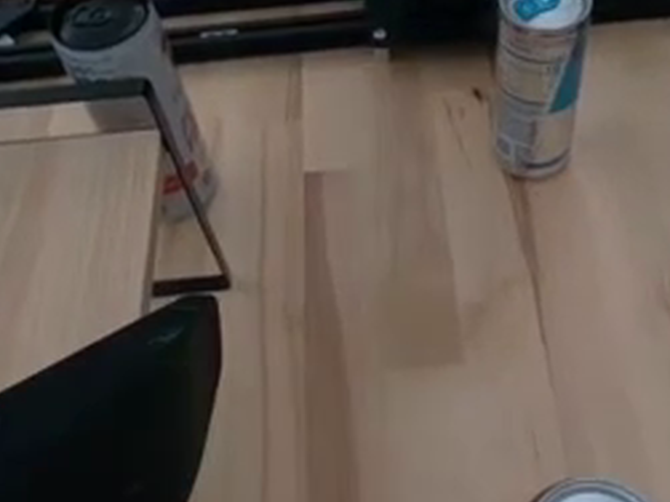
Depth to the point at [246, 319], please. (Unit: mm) roughly 537 mm
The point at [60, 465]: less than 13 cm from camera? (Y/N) Y
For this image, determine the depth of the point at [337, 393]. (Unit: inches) roughly 19.8 in
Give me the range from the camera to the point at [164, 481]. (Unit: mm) roughly 92 mm
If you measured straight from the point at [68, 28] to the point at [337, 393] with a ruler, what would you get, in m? roughly 0.250 m
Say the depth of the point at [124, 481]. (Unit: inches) roughly 3.3 in
